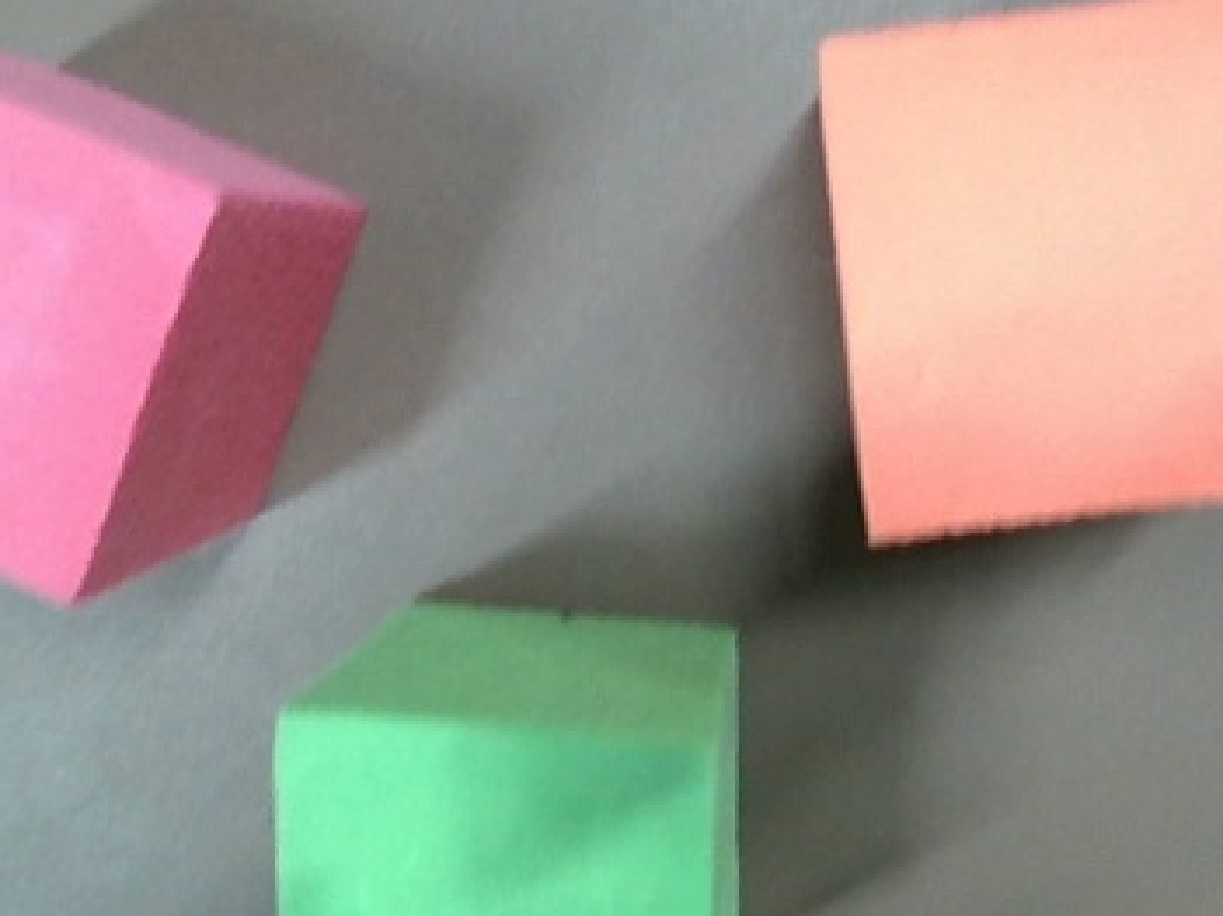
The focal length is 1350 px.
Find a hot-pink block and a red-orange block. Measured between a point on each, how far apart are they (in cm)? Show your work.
Hot-pink block: pixel (19, 315), depth ≈ 17.1 cm
Red-orange block: pixel (1081, 193), depth ≈ 16.1 cm
Offset in the image plane ≈ 13.4 cm
Depth offset = 17.1 − 16.1 = 1.0 cm
Total distance = √(offset in the image plane² + depth offset²) = √(13.4² + 1.0²) = 13.4 cm
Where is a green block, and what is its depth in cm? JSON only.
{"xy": [506, 781], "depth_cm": 17.7}
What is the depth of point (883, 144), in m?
0.162
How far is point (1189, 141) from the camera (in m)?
0.160
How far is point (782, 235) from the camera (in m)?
0.221
